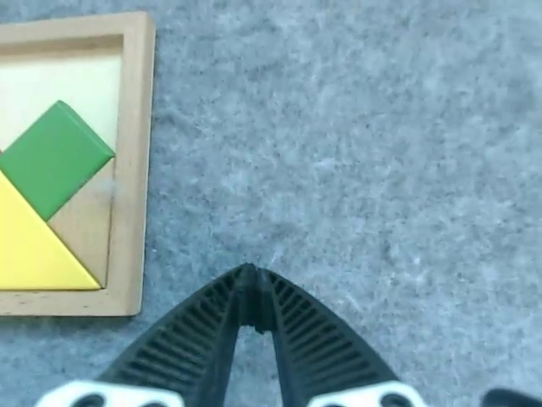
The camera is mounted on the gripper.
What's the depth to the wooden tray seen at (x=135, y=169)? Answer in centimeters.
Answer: The wooden tray seen at (x=135, y=169) sits about 14.4 cm away.
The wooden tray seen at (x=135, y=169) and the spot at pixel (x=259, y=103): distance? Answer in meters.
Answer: approx 0.054 m
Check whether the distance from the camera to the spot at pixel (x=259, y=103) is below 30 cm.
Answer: yes
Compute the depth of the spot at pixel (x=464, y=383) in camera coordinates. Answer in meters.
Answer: The depth is 0.127 m.
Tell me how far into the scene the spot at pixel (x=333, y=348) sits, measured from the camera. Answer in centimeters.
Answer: 9.0 cm or so.
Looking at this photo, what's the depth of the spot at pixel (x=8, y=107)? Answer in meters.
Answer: Roughly 0.161 m.
